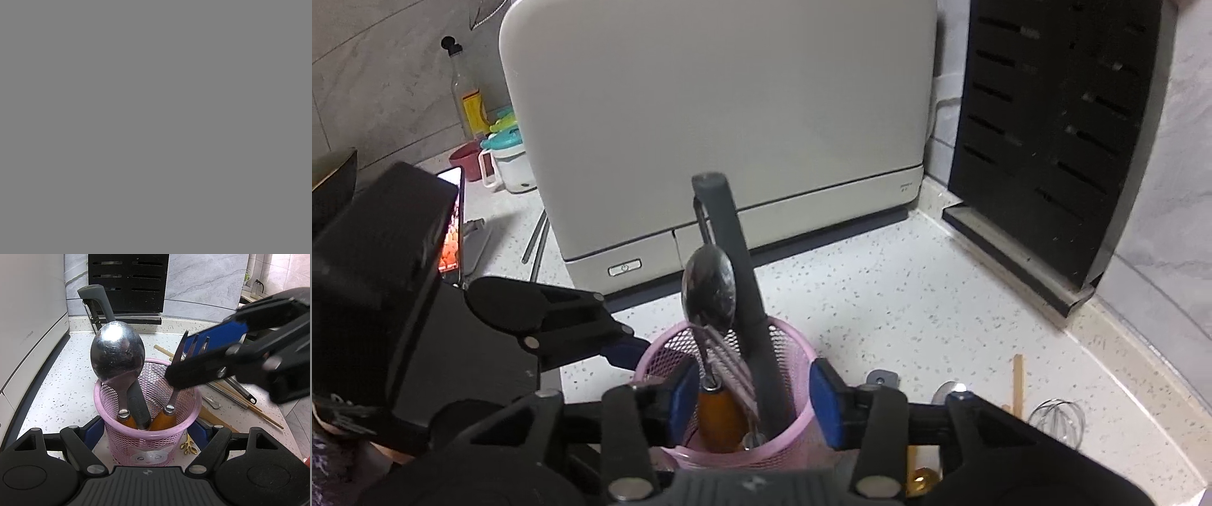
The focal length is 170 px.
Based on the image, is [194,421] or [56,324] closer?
[194,421]

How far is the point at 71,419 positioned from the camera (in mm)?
214

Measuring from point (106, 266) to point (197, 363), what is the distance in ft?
0.984

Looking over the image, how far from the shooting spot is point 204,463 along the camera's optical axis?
0.208 ft

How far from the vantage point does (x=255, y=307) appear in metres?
0.114

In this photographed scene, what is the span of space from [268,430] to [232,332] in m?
0.201

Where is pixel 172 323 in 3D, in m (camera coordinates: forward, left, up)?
(0.412, -0.044, 0.141)

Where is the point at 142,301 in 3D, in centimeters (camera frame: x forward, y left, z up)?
(33.4, 2.5, 16.2)

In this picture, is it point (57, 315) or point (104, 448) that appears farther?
point (57, 315)

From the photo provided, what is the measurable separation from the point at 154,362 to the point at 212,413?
14.3cm

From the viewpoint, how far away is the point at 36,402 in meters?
0.224

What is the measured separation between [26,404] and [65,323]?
0.737 ft

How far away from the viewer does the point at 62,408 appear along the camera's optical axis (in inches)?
8.85

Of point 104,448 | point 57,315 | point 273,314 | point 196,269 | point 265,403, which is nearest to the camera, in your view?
point 273,314

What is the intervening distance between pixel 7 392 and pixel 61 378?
0.371 feet

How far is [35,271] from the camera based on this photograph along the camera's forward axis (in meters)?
0.184

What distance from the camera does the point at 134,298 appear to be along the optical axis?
1.076 feet

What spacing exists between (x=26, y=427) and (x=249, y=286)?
71.40 inches

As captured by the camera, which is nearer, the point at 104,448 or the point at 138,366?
the point at 138,366

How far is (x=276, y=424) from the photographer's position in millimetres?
233

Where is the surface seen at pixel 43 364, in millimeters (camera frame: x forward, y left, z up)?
(283, 214, 30)

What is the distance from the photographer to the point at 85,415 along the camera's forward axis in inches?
8.77

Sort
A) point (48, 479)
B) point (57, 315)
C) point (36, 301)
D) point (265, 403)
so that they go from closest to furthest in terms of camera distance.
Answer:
point (48, 479)
point (36, 301)
point (265, 403)
point (57, 315)
